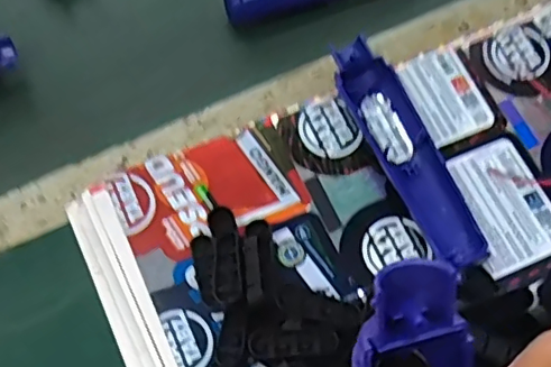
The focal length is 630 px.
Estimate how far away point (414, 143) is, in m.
0.39
